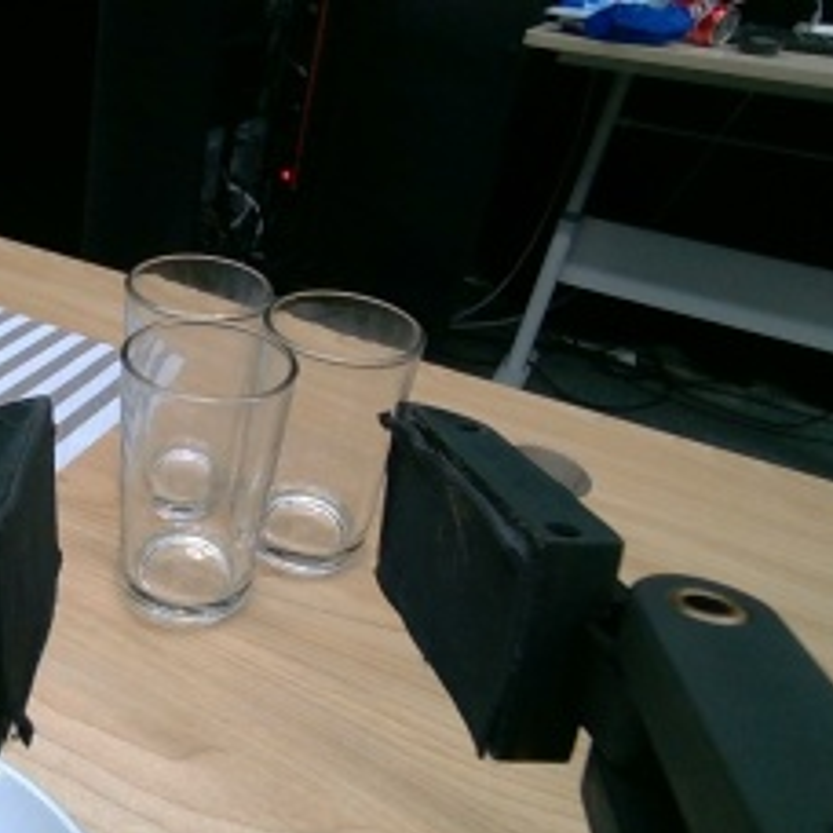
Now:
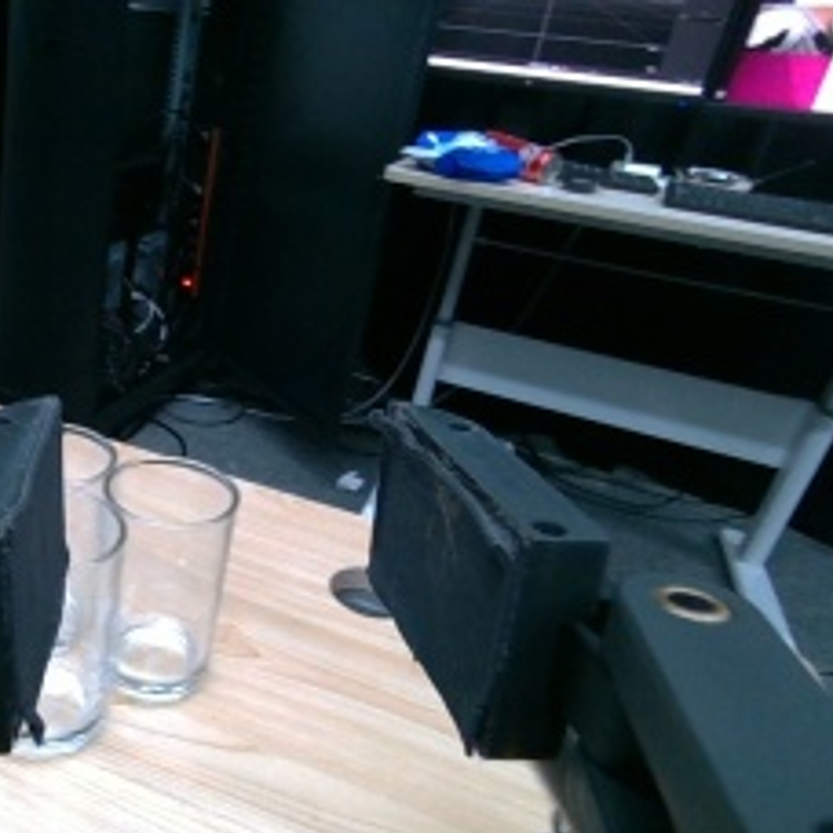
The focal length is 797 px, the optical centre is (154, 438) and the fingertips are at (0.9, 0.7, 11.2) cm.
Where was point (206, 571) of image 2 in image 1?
[363, 445]
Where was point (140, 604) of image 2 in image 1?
[290, 472]
